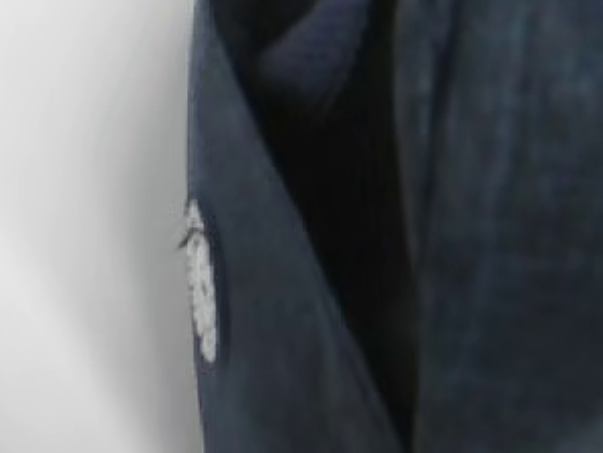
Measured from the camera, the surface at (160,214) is 264 mm away.
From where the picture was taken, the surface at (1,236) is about 261 mm away.
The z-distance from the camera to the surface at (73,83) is 278 mm.
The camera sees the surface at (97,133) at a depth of 273 mm.
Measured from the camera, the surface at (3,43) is 283 mm away.
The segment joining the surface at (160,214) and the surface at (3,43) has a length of 70 mm.
